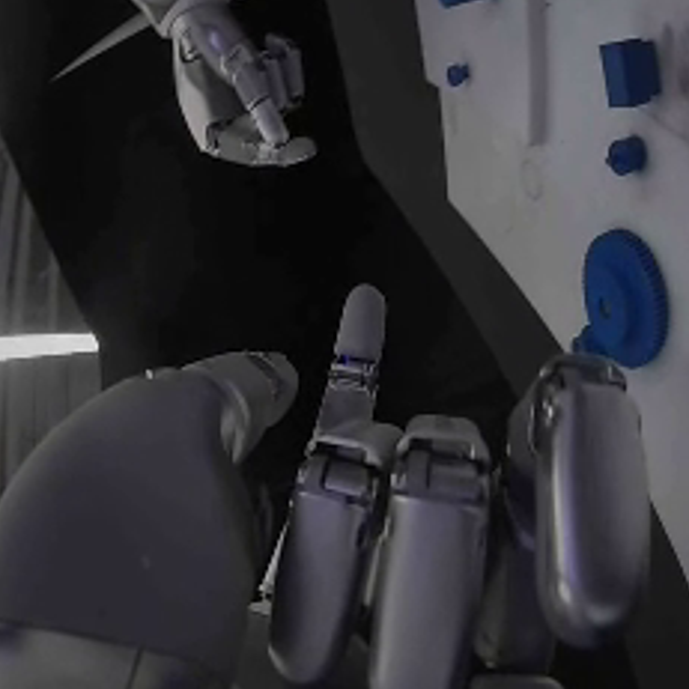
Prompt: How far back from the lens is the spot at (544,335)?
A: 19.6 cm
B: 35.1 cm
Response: B: 35.1 cm

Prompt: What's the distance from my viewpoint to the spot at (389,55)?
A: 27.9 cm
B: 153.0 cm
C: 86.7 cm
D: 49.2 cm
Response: D: 49.2 cm

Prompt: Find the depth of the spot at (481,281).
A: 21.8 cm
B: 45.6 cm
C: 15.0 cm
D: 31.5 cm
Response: B: 45.6 cm

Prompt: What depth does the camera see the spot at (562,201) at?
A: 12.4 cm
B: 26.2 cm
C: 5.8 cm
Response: B: 26.2 cm

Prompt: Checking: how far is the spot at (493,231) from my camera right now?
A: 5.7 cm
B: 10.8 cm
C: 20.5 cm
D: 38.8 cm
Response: D: 38.8 cm

